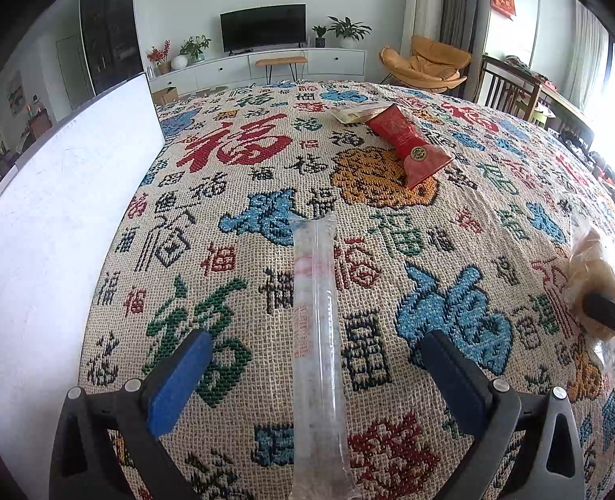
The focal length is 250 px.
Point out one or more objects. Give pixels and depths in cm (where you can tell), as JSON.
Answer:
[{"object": "long clear tube packet", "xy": [316, 306]}, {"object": "white board", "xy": [63, 206]}, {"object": "cloth-covered table", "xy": [240, 145], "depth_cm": 22.1}, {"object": "pale flat packet", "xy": [352, 113], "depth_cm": 23.9}, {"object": "red pouch", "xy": [408, 145], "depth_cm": 17.5}]

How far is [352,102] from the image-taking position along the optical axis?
300mm

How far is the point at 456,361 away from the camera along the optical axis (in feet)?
0.229

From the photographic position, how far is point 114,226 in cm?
15.3

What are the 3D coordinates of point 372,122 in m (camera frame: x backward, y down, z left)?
(-0.229, -0.135, -0.067)

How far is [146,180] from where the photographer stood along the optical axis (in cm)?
19.9

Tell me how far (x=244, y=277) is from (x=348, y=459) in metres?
0.102

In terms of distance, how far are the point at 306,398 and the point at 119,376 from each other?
0.101 m

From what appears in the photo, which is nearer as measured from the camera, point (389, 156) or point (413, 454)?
point (413, 454)

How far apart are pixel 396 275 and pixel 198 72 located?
2792mm

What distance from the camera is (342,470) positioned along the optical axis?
0.218ft

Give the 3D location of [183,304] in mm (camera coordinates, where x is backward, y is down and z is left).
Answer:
(-119, 28, 67)

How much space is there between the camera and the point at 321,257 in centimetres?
13.5

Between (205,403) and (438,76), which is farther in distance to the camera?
(438,76)

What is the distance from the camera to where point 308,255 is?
0.136 m

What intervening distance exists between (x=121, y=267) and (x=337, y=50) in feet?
8.649

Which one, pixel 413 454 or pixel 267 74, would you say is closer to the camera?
pixel 413 454

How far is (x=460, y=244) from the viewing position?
0.457ft
